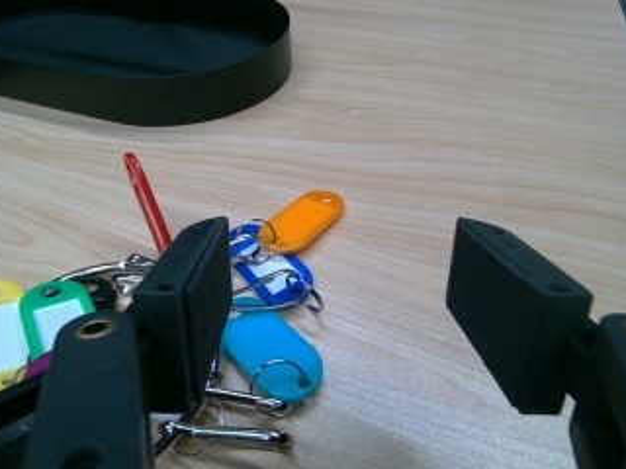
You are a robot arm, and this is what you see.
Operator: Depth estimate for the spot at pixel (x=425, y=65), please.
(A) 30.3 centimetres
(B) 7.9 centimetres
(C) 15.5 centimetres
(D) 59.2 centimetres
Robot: A
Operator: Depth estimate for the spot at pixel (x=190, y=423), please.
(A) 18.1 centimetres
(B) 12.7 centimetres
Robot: B
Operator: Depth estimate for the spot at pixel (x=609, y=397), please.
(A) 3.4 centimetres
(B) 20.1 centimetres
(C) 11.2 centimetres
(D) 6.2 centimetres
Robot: D
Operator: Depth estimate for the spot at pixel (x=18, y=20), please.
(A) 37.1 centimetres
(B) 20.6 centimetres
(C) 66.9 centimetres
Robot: A
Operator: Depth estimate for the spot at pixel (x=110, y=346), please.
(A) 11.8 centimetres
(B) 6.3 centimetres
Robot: B
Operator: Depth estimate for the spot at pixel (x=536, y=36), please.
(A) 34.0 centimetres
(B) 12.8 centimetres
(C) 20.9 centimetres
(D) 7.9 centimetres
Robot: A
